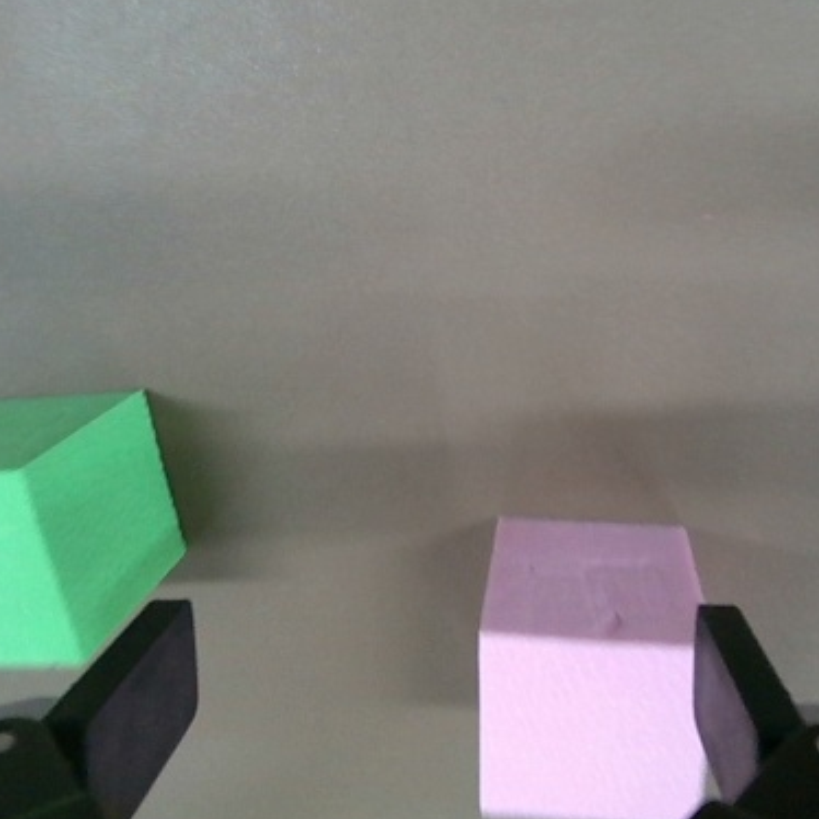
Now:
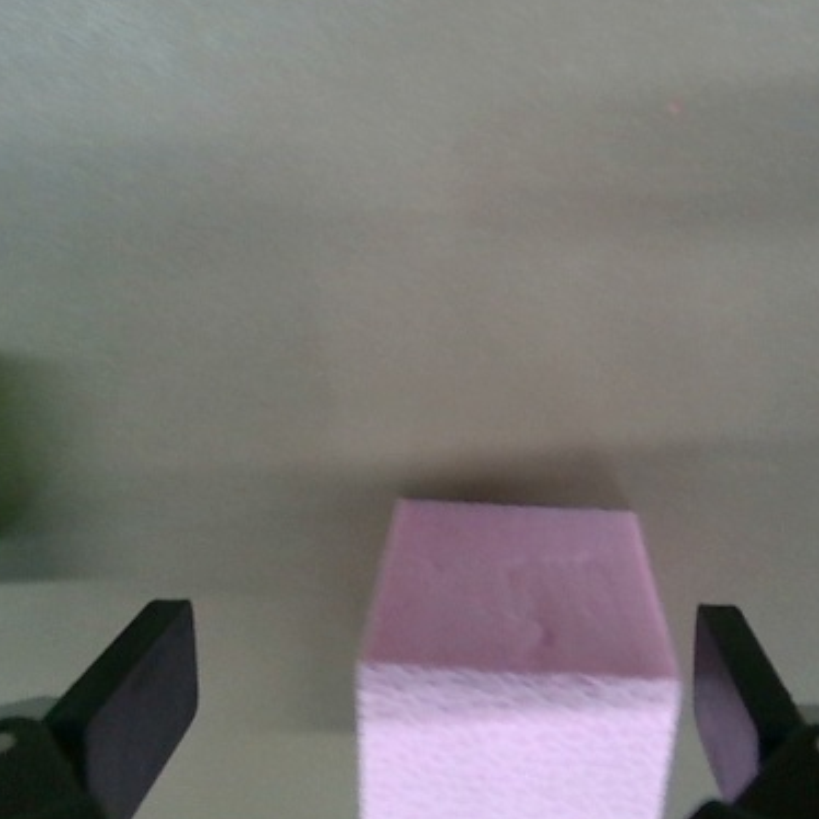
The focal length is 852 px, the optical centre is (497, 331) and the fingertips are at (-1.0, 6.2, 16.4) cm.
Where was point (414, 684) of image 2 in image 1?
[520, 651]
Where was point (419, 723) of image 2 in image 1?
[524, 681]
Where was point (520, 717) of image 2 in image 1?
[599, 676]
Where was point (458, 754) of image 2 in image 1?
[553, 707]
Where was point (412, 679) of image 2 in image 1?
[518, 648]
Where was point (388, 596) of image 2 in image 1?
[496, 586]
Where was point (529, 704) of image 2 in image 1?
[606, 668]
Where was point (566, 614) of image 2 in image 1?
[631, 603]
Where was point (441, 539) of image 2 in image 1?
[534, 545]
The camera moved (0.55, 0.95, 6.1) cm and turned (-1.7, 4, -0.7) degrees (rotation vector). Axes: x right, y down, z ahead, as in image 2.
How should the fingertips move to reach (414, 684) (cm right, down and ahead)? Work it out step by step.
In image 1: (520, 651)
Lens distortion: small
With the camera's turn undone = (520, 651) rotated by (1.7, -4, 0.7) degrees = (457, 623)
Shift in y = 623 - 684 = -61 px
Pixels from centre = 623 - 331 = 292 px
Depth = (focal length * move down - pixels from centre * move ahead) / shift = (852 * 0.95 - 292 * 6.1) / (-61) = (809.4 - 1781.2) / (-61) = -971.8 / (-61) = 15.9 cm
Right of the camera = (x - centre x) * depth / focal length = (414 - 497) * 15.9 / 852 = -1.5 cm
Down from the camera = (y - centre y) * depth / focal length = (684 - 331) * 15.9 / 852 = 6.6 cm
From the fingertips = (right, down, depth) - fingertips = (-1.5, 6.6, 15.9) - (-1.0, 6.2, 16.4) = (-0.5, 0.4, -0.5) cm
Would closing now pinch that exact spot? yes
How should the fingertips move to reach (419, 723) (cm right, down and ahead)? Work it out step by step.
In image 1: (524, 681)
Lens distortion: small
With the camera's turn undone = (524, 681) rotated by (1.7, -4, 0.7) degrees = (460, 652)
Shift in y = 652 - 723 = -71 px
Pixels from centre = 652 - 331 = 321 px
Depth = (focal length * move down - pixels from centre * move ahead) / shift = (852 * 0.95 - 321 * 6.1) / (-71) = (809.4 - 1958.1) / (-71) = -1148.7 / (-71) = 16.2 cm
Right of the camera = (x - centre x) * depth / focal length = (419 - 497) * 16.2 / 852 = -1.5 cm
Down from the camera = (y - centre y) * depth / focal length = (723 - 331) * 16.2 / 852 = 7.5 cm
From the fingertips = (right, down, depth) - fingertips = (-1.5, 7.5, 16.2) - (-1.0, 6.2, 16.4) = (-0.5, 1.3, -0.2) cm
Would closing now pinch that exact spot? maybe
